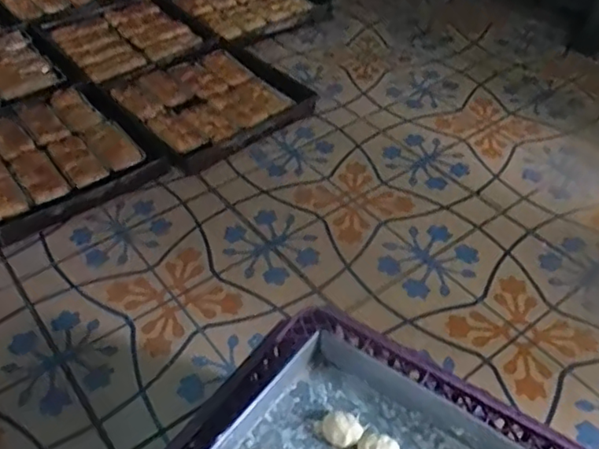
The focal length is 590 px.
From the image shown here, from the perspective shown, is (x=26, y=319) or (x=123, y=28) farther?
(x=123, y=28)

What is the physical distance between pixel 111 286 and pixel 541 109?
4.231 ft

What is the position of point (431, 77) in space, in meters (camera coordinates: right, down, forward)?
(0.403, -0.448, 1.823)

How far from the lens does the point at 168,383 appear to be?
109.4 cm

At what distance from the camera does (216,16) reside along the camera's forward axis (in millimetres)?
1947

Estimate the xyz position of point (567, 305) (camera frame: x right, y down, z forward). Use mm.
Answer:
(556, 169, 1236)

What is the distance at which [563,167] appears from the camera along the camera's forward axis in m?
1.562

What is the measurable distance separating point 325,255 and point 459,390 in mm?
568

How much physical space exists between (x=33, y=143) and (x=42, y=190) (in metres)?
0.163

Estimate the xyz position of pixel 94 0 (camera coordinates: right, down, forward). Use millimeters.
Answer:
(-725, -790, 2083)

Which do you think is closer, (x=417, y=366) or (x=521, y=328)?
(x=417, y=366)

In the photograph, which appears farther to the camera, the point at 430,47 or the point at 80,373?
the point at 430,47

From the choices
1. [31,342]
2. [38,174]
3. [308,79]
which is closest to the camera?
[31,342]

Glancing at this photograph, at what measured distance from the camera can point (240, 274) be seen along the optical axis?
1.284 metres

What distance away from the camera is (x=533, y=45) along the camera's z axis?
1982mm

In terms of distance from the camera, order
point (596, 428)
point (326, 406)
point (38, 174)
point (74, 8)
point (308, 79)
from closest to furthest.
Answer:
point (326, 406) < point (596, 428) < point (38, 174) < point (308, 79) < point (74, 8)

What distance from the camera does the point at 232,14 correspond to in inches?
76.96

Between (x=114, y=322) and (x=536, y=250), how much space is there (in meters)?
0.929

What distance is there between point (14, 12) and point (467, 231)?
6.027 feet

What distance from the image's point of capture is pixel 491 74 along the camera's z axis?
1.819 meters

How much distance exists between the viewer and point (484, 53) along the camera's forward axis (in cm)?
192.5

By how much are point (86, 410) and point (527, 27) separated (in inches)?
72.74

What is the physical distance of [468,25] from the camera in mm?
2085
